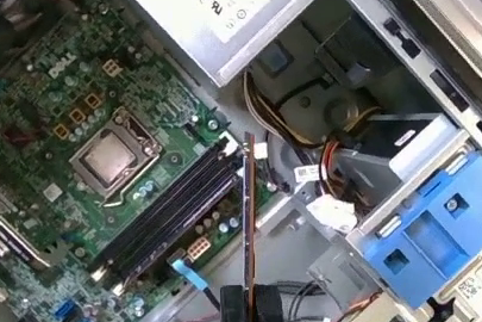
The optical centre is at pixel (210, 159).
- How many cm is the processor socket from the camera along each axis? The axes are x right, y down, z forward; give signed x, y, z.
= (-7.5, -0.7, 39.3)
